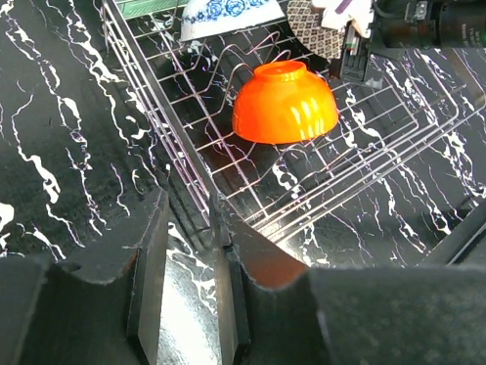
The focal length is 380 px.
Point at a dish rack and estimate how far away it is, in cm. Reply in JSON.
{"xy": [282, 187], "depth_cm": 46.0}
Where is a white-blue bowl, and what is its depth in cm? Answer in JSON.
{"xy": [229, 3], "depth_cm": 37.5}
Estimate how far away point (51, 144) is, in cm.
38.8
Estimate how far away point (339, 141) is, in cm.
51.7
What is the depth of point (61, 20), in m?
0.44
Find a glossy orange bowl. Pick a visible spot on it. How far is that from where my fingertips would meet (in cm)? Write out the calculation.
Where the fingertips would meet: pixel (190, 200), depth ≈ 14.9 cm
Glossy orange bowl: pixel (286, 106), depth ≈ 37.0 cm
Forward = object depth - fingertip depth = 37.0 - 14.9 = 22.1 cm
Right of the fingertips ≈ 9.0 cm
Down from the fingertips ≈ -6.3 cm
Straight-line distance = √(forward² + right² + down²) = √(22.1² + 9.0² + (-6.3)²) = 24.7 cm
